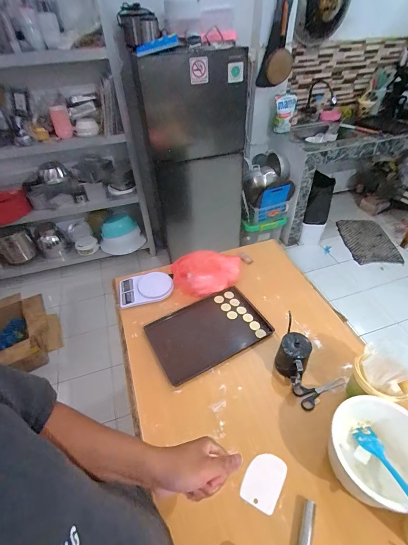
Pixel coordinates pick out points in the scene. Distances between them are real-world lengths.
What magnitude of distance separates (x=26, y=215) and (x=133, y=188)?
29.82 inches

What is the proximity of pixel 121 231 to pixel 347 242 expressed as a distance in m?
1.955

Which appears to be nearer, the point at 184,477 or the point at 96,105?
the point at 184,477

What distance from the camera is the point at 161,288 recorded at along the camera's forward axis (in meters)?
1.065

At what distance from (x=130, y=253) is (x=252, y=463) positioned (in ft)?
6.276

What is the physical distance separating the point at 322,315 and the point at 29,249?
2.130m

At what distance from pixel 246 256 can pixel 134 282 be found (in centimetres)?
46.7

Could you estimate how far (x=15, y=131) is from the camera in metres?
1.682

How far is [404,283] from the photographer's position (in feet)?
6.921

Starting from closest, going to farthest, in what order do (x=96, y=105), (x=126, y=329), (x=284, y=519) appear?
(x=284, y=519) < (x=126, y=329) < (x=96, y=105)

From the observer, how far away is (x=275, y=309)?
101.8 centimetres

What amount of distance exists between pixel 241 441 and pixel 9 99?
203.0cm

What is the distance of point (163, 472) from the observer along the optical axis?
39.0 centimetres

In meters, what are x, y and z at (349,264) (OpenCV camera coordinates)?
(1.190, -0.061, 2.329)

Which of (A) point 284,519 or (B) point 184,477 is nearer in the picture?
(B) point 184,477

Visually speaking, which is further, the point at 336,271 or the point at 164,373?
the point at 336,271

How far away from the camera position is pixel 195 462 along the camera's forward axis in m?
0.398

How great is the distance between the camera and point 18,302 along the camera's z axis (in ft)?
5.759

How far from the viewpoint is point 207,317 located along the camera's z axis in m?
1.002

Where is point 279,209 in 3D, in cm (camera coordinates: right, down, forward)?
(59.5, -49.9, 225.1)

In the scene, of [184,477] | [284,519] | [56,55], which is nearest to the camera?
[184,477]

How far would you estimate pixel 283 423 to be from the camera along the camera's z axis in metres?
0.750

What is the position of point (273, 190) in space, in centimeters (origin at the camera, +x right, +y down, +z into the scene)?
(50.5, -59.6, 208.5)
